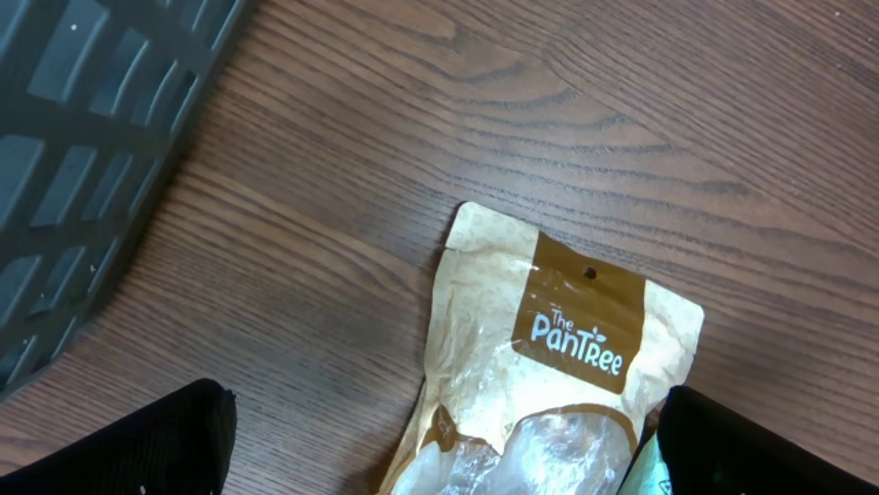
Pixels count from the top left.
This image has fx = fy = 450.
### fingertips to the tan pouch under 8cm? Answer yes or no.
No.

